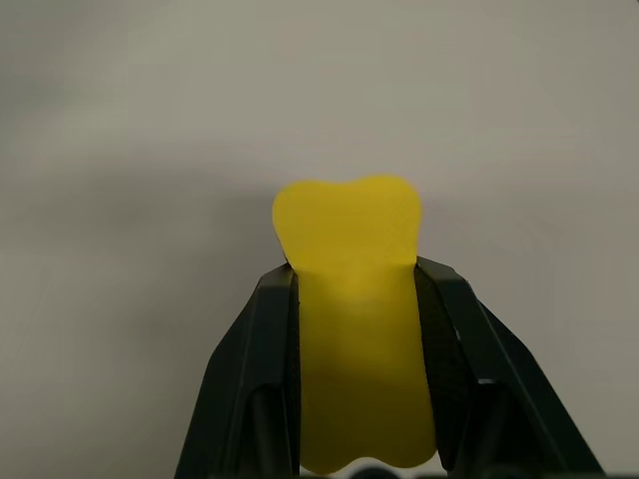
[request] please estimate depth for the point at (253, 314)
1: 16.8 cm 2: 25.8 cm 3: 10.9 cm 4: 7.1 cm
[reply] 4: 7.1 cm
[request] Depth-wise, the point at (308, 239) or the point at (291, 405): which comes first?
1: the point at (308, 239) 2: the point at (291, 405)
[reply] 2: the point at (291, 405)
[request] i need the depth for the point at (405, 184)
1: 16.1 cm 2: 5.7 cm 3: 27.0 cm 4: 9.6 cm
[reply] 4: 9.6 cm
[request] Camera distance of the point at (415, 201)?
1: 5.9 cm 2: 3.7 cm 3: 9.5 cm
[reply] 3: 9.5 cm
